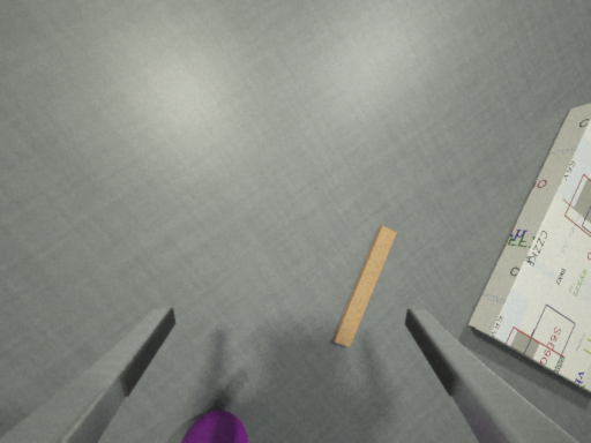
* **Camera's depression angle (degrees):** 76
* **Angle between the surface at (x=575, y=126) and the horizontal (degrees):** 90
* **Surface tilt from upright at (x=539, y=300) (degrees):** 90
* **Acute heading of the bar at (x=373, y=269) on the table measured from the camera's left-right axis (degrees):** 66
